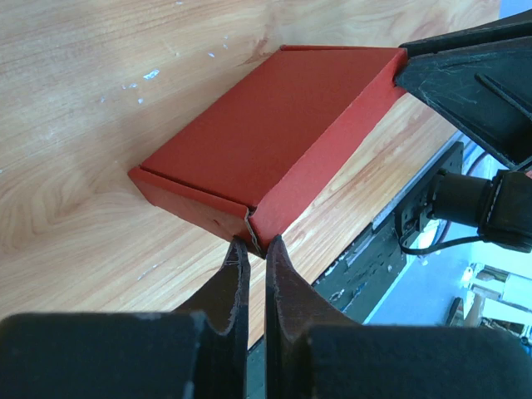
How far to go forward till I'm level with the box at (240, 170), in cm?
1.9 centimetres
